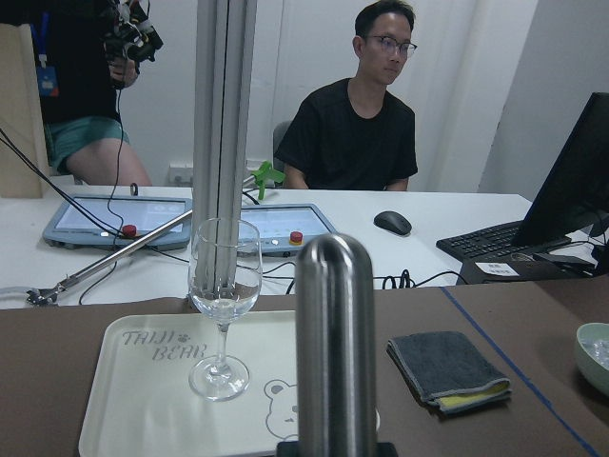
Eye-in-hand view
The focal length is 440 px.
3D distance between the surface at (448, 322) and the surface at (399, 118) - 1.08 metres
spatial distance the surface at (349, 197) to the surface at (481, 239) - 0.41 metres
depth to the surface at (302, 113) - 1.56 metres
